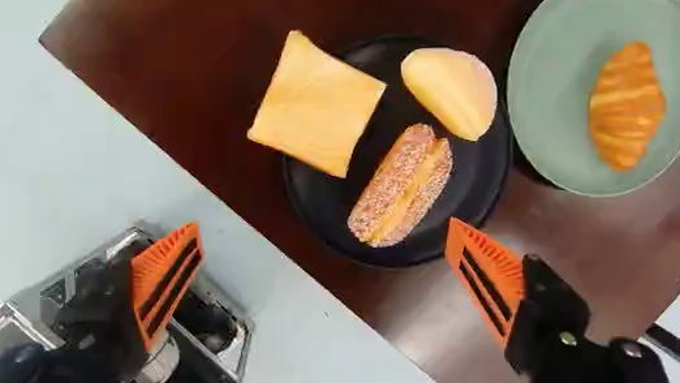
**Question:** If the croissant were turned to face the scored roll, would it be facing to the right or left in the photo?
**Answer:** left

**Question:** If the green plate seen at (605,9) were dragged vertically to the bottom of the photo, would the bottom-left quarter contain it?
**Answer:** no

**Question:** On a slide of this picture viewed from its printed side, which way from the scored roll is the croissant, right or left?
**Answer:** right

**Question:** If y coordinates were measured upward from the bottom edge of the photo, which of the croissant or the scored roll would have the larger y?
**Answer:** the croissant

